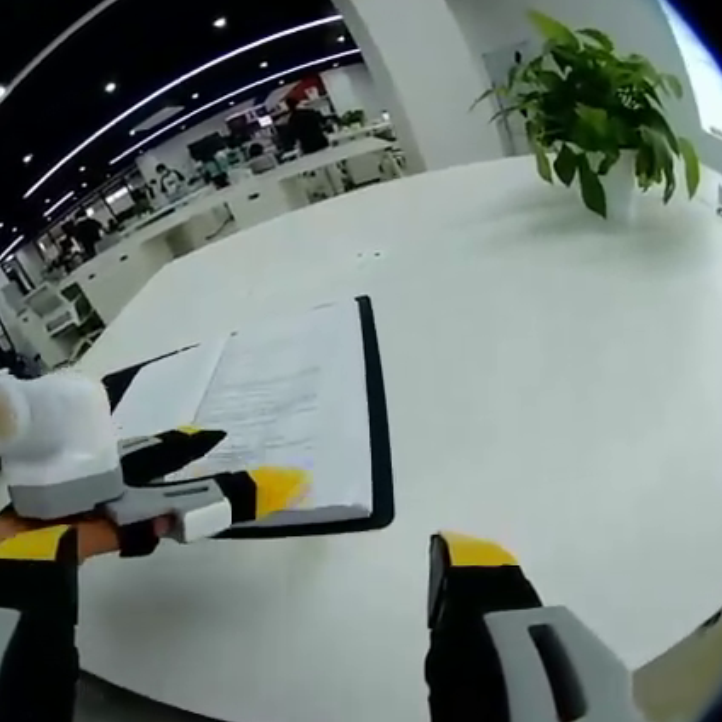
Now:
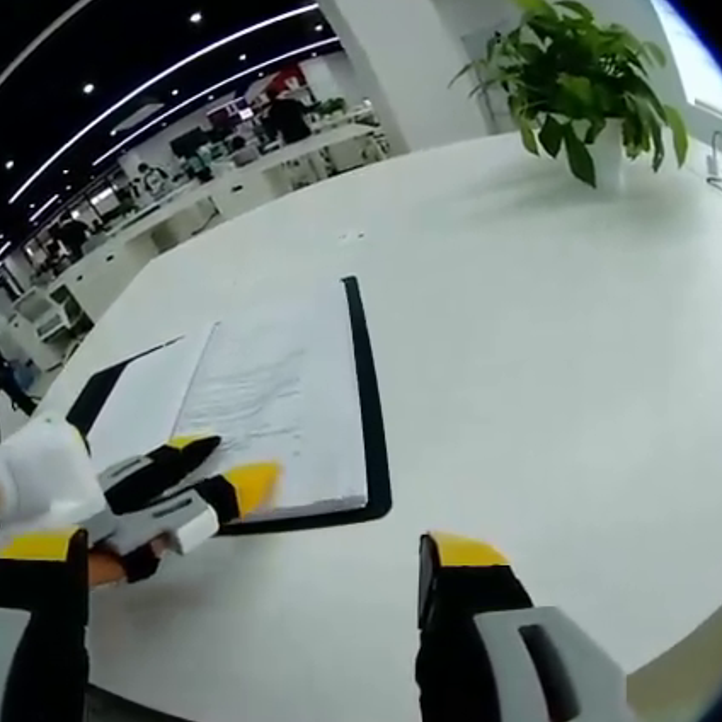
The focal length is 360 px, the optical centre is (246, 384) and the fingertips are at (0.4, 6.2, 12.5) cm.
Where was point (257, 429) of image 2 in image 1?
[272, 441]
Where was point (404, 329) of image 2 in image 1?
[414, 349]
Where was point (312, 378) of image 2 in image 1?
[326, 394]
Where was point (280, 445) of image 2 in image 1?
[292, 455]
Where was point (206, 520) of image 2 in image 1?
[219, 511]
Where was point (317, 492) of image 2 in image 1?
[326, 500]
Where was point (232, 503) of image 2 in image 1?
[247, 507]
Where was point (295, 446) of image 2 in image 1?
[307, 457]
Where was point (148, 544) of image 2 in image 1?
[152, 520]
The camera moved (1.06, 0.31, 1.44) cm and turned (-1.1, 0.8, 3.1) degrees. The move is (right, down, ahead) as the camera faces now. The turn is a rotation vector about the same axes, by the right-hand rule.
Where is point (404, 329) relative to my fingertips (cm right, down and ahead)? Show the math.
Same point in image 1: (414, 349)
Lens distortion: small
Without the rotation = (414, 349) rotated by (1.1, -0.8, -3.1) degrees = (406, 333)
Shift in y = 333 - 329 = 4 px, too small to triangulate
Depth ≈ 31.4 cm
Right of the camera ≈ 14.9 cm
Down from the camera ≈ -5.2 cm
From the fingertips = (right, down, depth) - fingertips = (14.9, -5.2, 31.4) - (0.4, 6.2, 12.5) = (14.5, -11.4, 18.9) cm
Between the fingers? no
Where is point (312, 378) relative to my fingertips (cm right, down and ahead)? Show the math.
Same point in image 1: (326, 394)
Lens distortion: small
Without the rotation = (326, 394) rotated by (1.1, -0.8, -3.1) degrees = (321, 383)
Shift in x = 321 - 312 = 9 px, too small to triangulate
Depth ≈ 31.1 cm
Right of the camera = (x - centre x) * depth / focal length = (312 - 246) * 31.1 / 360 = 5.7 cm
Down from the camera = (y - centre y) * depth / focal length = (378 - 384) * 31.1 / 360 = -0.5 cm
From the fingertips = (right, down, depth) - fingertips = (5.7, -0.5, 31.1) - (0.4, 6.2, 12.5) = (5.3, -6.7, 18.6) cm
Between the fingers? no
